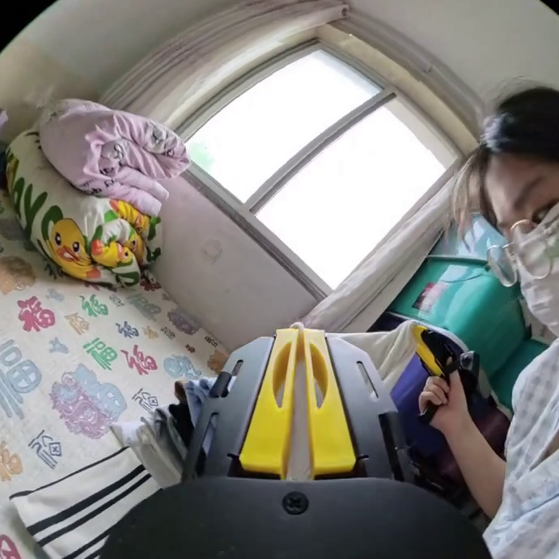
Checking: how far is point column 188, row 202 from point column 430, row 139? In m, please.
Roughly 1.831 meters.
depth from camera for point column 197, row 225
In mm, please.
Roughly 1335 millimeters.
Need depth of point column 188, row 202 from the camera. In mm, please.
Roughly 1339 millimeters.
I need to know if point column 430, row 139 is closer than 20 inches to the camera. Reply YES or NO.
NO.
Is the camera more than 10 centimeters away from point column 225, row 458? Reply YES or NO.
NO.
